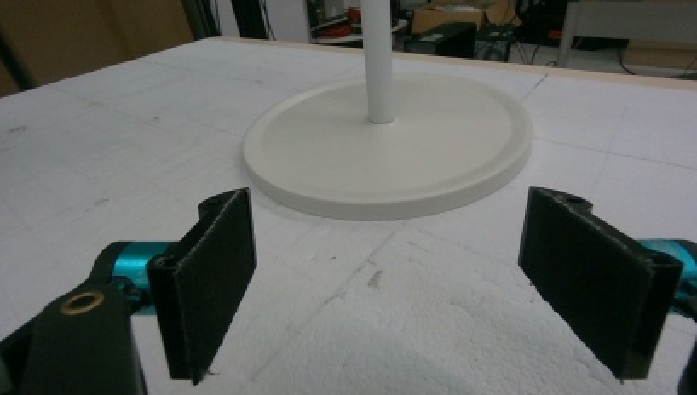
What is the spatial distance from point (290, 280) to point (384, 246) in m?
0.048

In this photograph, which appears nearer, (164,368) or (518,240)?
(164,368)

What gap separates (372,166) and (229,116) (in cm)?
18.5

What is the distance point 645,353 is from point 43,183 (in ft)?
1.184

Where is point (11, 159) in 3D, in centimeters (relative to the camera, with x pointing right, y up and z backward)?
(-29.8, 3.4, -32.5)

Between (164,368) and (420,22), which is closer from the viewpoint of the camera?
(164,368)

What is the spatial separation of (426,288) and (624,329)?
0.308ft

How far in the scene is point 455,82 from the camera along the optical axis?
1.062ft

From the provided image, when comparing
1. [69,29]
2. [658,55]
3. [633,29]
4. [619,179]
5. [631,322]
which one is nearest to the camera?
[631,322]

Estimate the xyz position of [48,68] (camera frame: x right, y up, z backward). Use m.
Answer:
(-1.091, 0.468, -1.335)

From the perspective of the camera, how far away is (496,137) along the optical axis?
0.780 feet

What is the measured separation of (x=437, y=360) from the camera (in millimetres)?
134

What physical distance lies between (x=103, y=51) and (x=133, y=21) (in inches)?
6.62

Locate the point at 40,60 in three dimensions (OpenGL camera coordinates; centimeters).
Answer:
(-110.3, 49.1, -131.3)

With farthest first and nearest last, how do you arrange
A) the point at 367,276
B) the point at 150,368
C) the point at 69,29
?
the point at 69,29 → the point at 367,276 → the point at 150,368

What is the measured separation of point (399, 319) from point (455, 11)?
7.262 feet

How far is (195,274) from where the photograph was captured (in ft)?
0.229

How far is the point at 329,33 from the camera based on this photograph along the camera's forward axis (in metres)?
2.324

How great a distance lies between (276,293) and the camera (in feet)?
0.549

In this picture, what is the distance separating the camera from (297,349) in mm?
144

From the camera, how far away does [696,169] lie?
8.14 inches

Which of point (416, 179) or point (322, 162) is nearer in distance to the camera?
point (416, 179)

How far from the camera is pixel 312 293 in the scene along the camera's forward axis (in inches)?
6.50
